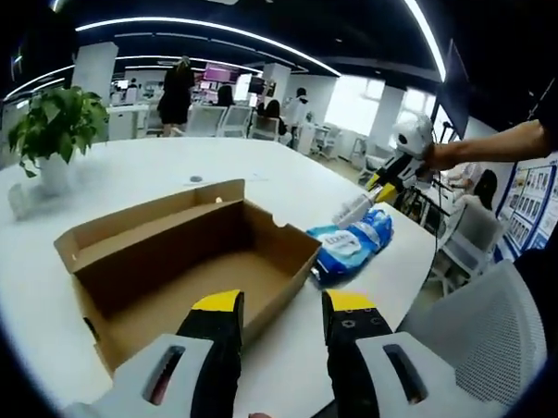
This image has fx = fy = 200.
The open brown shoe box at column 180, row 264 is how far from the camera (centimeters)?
26.0 cm from the camera.
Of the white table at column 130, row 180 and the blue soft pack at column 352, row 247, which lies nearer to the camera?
The blue soft pack, it seems.
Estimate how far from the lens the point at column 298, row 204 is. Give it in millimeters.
Maybe 549 mm.
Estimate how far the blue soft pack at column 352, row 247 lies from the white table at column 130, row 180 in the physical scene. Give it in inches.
Close to 23.8 in.
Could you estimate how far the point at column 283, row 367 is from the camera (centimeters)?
17.7 cm.
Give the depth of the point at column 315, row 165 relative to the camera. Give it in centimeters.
It's about 98.4 cm away.
